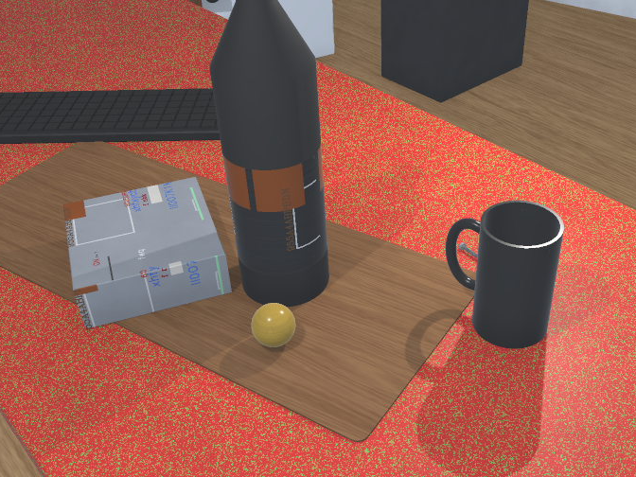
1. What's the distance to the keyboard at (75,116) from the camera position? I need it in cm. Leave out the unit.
105.8
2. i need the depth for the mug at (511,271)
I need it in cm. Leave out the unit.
63.5
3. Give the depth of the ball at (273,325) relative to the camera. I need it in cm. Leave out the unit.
67.8
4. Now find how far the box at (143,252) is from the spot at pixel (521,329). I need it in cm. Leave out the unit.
36.1
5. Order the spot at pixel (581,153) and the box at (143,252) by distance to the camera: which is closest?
box at (143,252)
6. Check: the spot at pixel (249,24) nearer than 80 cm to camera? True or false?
True
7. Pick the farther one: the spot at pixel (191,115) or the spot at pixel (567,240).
spot at pixel (191,115)
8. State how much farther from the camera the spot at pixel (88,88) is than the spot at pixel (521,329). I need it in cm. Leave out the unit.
49.7
